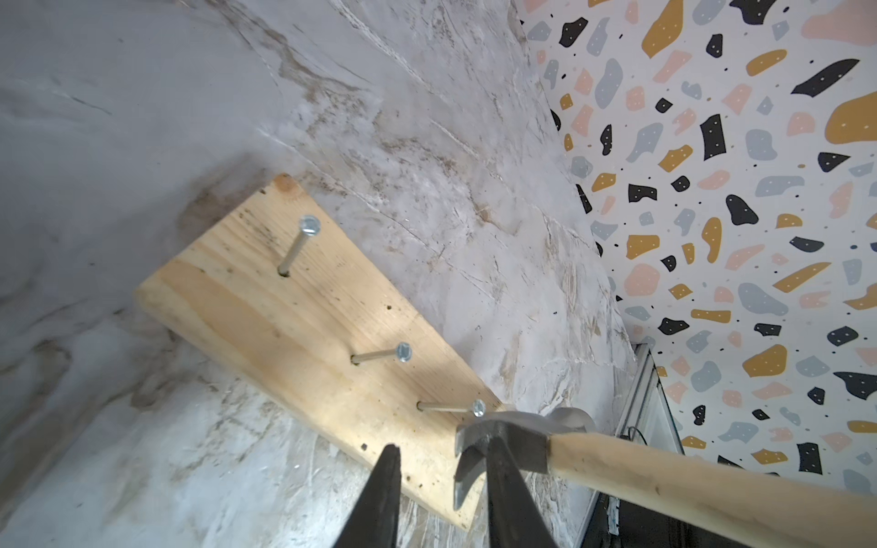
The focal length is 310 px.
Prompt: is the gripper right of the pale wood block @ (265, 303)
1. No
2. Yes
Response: 2

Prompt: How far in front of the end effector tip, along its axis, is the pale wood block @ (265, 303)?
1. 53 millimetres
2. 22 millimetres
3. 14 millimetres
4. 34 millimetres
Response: 1

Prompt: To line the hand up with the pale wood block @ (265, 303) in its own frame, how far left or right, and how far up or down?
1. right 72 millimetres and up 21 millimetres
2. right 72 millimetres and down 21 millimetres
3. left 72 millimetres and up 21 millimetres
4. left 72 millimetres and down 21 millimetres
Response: 3

